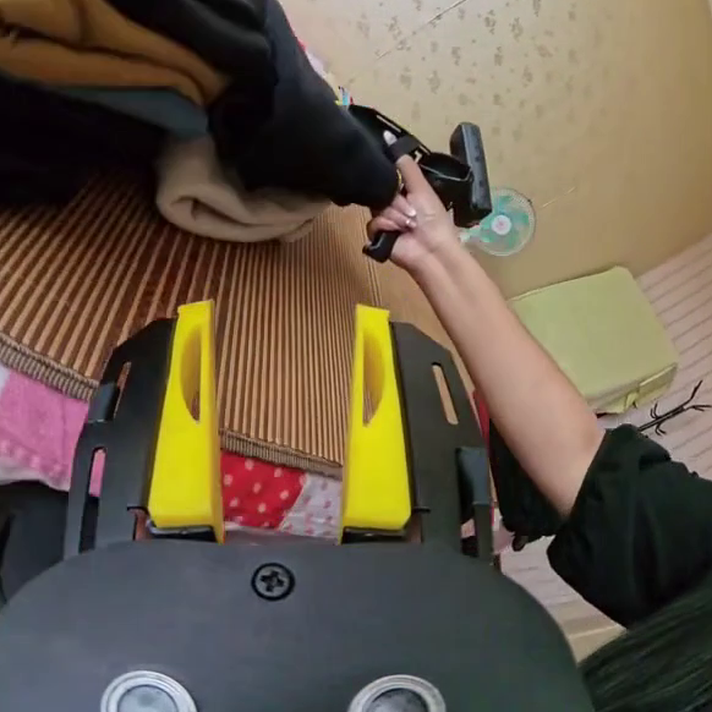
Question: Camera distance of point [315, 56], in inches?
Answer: 49.2

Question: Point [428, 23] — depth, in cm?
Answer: 117.0

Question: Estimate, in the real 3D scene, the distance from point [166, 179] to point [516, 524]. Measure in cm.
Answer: 114.8

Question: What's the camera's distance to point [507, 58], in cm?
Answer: 132.5

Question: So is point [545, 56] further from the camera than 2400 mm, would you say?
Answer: No.

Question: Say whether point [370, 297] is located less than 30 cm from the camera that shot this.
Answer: No.

